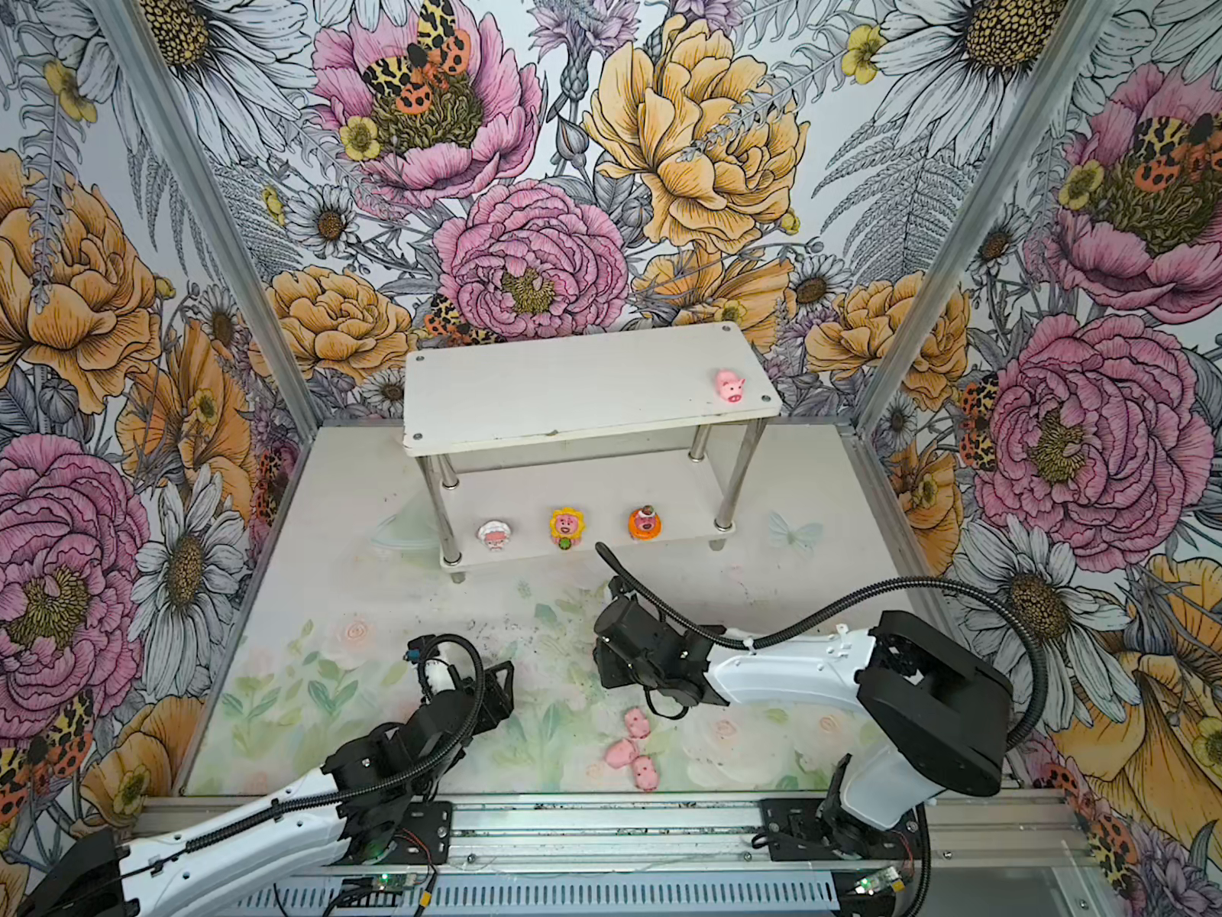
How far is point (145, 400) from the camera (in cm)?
77.0
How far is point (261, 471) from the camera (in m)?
1.070
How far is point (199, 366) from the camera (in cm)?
89.0
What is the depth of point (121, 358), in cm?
72.8
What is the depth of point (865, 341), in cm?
113.4
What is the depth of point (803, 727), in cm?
84.3
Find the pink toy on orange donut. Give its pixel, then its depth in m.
(645, 524), 0.935 m
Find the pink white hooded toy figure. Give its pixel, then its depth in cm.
(494, 533), 90.9 cm
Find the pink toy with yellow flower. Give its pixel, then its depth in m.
(567, 525), 0.931 m
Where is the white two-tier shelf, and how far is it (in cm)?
(644, 440), 121.1 cm
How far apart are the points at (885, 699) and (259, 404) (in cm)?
105.7
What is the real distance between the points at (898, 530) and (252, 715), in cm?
114.9
